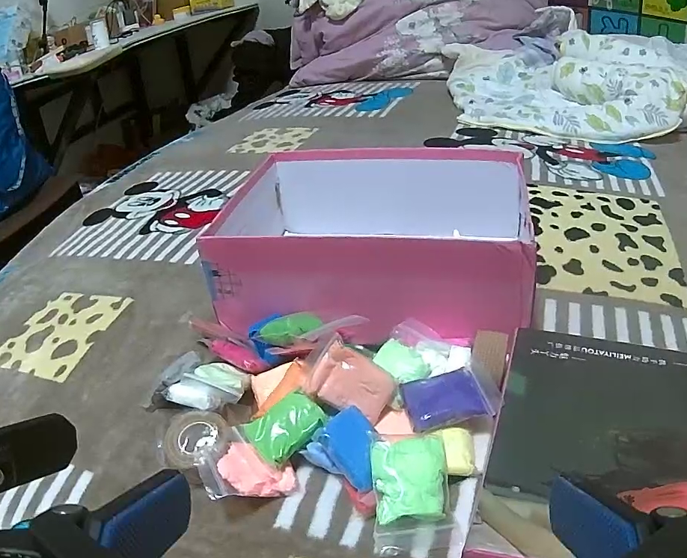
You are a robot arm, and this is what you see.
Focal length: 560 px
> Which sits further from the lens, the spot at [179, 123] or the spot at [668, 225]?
The spot at [179, 123].
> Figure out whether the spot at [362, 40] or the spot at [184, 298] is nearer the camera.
The spot at [184, 298].
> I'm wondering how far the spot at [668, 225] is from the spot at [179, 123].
~191.9 centimetres.
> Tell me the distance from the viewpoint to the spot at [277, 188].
~64.7 centimetres.
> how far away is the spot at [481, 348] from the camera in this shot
~40.7 centimetres.
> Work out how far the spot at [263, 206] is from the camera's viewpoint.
~60.9 centimetres.
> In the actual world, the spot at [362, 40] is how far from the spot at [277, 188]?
~89.8 centimetres.
